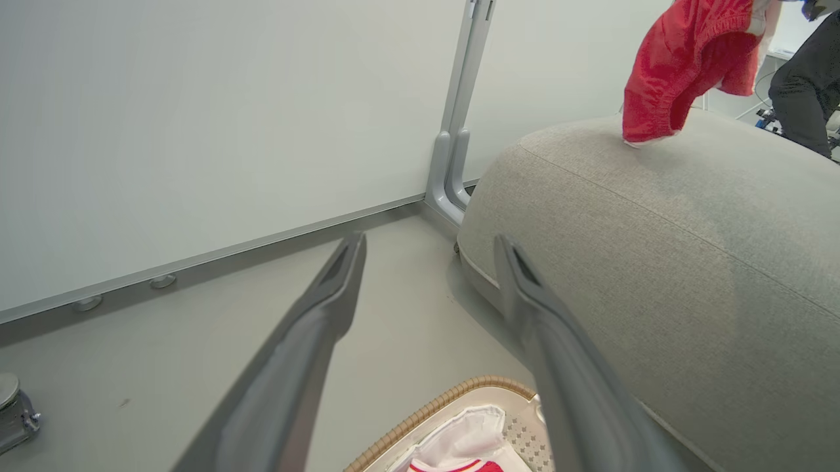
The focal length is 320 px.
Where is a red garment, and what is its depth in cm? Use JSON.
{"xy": [676, 65], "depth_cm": 35.7}
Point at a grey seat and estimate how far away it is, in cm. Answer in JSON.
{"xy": [656, 261], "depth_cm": 33.6}
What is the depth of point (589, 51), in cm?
86.6
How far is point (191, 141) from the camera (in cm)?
39.5
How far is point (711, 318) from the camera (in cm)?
30.4
